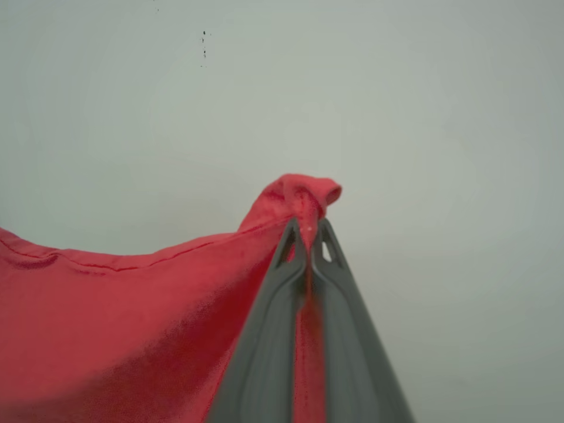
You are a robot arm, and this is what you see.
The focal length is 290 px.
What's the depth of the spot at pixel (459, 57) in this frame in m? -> 0.323 meters
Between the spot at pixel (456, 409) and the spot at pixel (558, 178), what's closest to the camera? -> The spot at pixel (558, 178)
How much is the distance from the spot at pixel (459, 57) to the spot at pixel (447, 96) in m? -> 0.056 meters
